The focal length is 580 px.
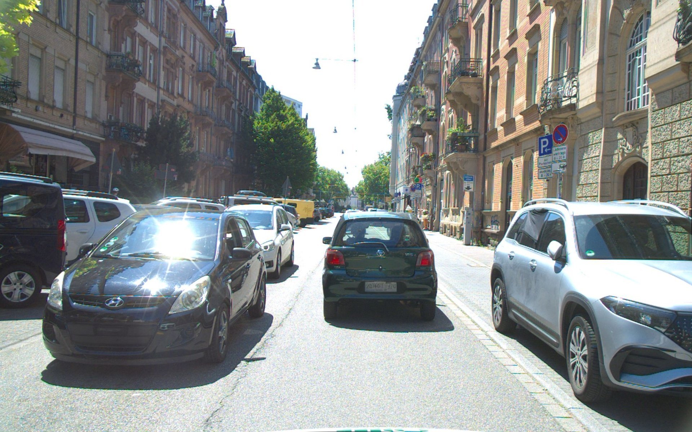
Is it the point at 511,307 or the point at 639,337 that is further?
the point at 511,307

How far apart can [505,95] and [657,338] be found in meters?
20.9

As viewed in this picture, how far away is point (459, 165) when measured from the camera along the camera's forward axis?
30541mm

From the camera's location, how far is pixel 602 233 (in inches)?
296

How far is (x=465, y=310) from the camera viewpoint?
915 centimetres

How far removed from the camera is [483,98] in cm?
2806

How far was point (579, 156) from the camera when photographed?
15.7 meters

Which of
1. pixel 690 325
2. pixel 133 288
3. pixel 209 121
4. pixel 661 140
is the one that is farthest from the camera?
pixel 209 121

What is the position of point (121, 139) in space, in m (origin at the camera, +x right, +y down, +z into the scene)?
(-13.47, -4.10, 34.06)

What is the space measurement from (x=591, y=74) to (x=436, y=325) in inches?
379

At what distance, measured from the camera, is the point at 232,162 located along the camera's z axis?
2323 inches

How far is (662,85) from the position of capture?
37.4 feet

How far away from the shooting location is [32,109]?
25.0 metres

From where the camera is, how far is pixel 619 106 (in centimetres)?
1401

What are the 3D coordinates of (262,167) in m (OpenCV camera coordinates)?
(-10.33, -5.00, 67.06)

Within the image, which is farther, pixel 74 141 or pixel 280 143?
pixel 280 143

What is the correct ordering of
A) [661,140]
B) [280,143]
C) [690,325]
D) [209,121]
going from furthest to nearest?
[280,143]
[209,121]
[661,140]
[690,325]

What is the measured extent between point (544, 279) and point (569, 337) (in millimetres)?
851

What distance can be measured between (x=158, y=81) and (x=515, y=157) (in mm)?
27323

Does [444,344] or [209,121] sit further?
[209,121]

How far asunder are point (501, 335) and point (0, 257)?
598 centimetres

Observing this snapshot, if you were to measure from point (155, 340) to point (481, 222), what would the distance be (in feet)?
76.9

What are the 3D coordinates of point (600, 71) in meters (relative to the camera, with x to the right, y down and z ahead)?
(6.18, -3.35, 14.47)
